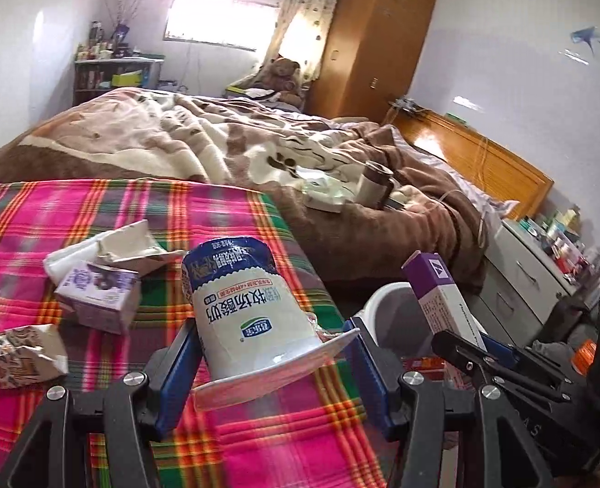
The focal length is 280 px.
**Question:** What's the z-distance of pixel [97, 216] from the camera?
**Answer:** 12.4 inches

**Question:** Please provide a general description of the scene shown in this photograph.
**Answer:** The photograph shows a bedroom with a large bed covered by a brown and cream blanket, with a wooden wardrobe and a teddy bear near the window behind it. In the foreground, black and blue gripper jaws are positioned around an upside-down blue and white cup above a brightly coloured plaid cloth, on which crumpled packaging and a small purple and white box are lying. A second gripper on the right is near a purple and white carton above a white bin.

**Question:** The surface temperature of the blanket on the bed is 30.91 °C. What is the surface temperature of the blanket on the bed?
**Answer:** 30.91 °C

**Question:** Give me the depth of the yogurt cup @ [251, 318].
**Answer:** 3.8 inches

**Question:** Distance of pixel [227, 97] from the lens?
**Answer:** 82.6 inches

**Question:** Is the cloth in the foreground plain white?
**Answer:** No, it is not.

